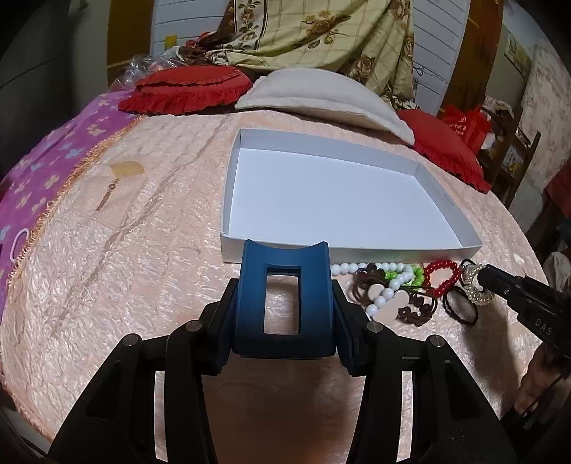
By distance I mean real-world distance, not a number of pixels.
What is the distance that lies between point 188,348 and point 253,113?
0.435 m

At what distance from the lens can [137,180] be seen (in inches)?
9.00

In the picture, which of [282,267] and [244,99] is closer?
[282,267]

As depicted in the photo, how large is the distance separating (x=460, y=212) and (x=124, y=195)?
47.0cm

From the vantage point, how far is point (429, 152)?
475mm

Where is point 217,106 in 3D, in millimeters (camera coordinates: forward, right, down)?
(427, -148, -292)

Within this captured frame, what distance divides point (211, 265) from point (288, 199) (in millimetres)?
115

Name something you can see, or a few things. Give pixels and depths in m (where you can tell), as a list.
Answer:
- shallow white box [403, 250]: 0.178 m
- purple blanket [53, 157]
- small earring [106, 196]: 0.202 m

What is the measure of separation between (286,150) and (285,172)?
0.061 meters

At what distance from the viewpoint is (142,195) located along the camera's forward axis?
0.698ft

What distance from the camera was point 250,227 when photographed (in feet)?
0.674

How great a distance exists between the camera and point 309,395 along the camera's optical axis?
0.115 meters

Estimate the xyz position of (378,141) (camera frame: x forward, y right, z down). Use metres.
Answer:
(0.452, 0.227, -0.219)

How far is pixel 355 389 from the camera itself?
11.9cm

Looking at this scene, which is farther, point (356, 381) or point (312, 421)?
point (356, 381)

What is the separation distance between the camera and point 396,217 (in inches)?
10.17

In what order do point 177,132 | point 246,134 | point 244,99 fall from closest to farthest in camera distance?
1. point 246,134
2. point 177,132
3. point 244,99

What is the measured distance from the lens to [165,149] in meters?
0.286
